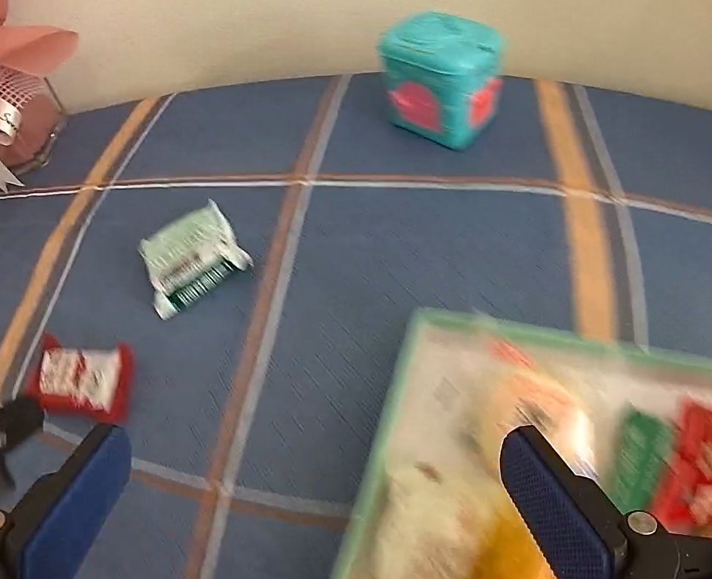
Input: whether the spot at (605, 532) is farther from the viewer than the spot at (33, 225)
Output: no
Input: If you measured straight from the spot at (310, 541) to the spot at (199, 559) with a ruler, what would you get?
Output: Estimated: 6.4 cm.
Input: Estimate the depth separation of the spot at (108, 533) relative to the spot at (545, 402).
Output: The spot at (108, 533) is farther by 3.1 cm.
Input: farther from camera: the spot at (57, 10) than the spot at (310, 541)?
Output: yes
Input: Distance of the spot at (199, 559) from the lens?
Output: The camera is 20.1 cm from the spot at (199, 559).
